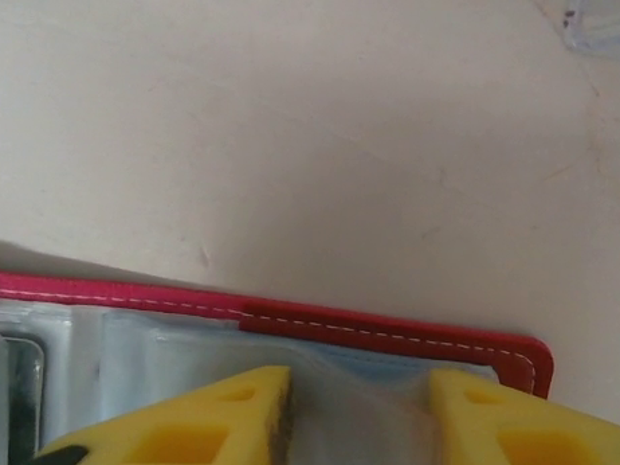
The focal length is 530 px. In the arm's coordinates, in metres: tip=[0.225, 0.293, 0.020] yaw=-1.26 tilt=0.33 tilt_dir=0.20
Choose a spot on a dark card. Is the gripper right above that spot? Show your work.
Dark card: pixel (20, 399)
Going straight down, the gripper lands at: (360, 392)
Error right in the image ~ -0.060 m
Error up in the image ~ -0.001 m
Image right, in the arm's axes = (cos(yaw), sin(yaw)) = (cos(-1.26), sin(-1.26)) = (0.306, -0.952)
Image up, in the arm's axes = (-sin(yaw), cos(yaw)) = (0.952, 0.306)
Move = error right * image right + error up * image up = -0.060 * (0.306, -0.952) + (-0.001) * (0.952, 0.306) = (-0.019, 0.057) m
New position = tip + move = (0.225, 0.293) + (-0.019, 0.057) = (0.206, 0.350) m
Distance to move = sqrt((-0.019)**2 + 0.057**2) = 0.060 m
Lined up (within 0.02 m)? 0.060 >= 0.02, so no
